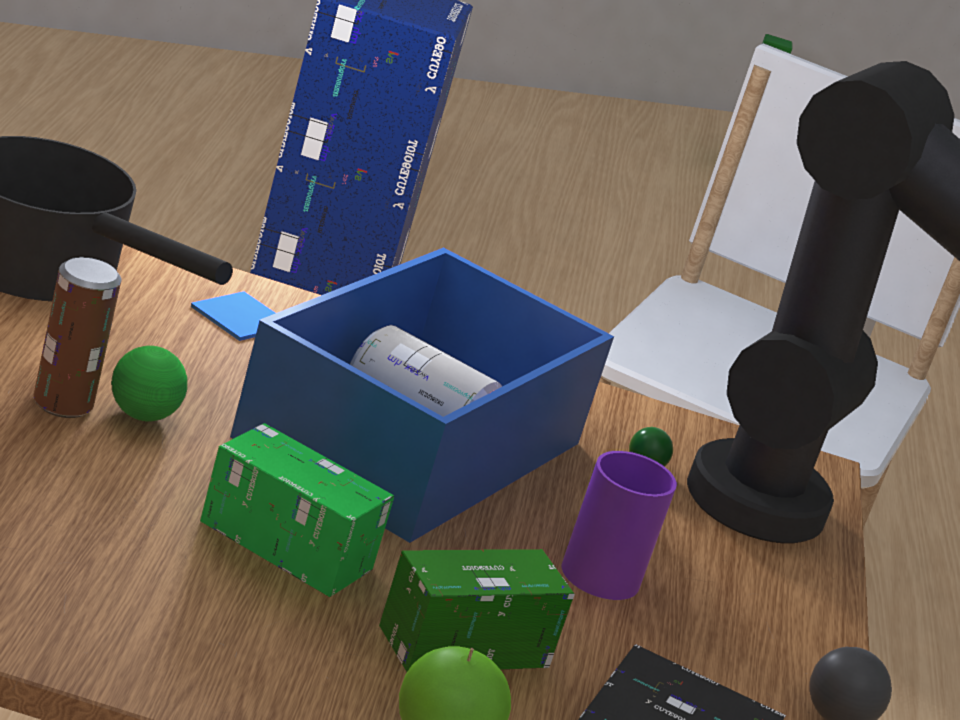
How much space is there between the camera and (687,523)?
2.01 m

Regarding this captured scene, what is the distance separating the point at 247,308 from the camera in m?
2.15

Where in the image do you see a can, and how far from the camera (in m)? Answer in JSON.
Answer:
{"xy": [76, 337], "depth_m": 1.837}

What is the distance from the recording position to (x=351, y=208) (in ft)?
10.61

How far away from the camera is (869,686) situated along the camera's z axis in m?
1.74

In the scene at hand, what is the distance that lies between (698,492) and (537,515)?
0.595ft

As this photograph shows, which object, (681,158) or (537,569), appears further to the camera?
(681,158)

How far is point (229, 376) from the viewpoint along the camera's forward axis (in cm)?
202.4

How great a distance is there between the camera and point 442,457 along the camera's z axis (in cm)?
182.3

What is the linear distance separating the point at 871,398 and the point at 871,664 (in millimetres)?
1457

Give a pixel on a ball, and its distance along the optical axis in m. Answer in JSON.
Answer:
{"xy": [850, 685], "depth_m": 1.738}

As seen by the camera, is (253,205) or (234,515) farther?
(253,205)

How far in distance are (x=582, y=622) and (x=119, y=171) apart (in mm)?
684

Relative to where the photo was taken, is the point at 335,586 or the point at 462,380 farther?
the point at 462,380

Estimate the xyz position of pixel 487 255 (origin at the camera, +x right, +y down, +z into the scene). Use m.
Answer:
(0.015, -0.214, 4.434)

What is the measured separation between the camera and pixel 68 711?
1548mm

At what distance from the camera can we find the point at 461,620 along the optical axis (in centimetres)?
167.1

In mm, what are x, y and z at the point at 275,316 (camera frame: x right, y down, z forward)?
(-179, -38, 1887)

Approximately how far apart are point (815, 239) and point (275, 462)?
535 mm
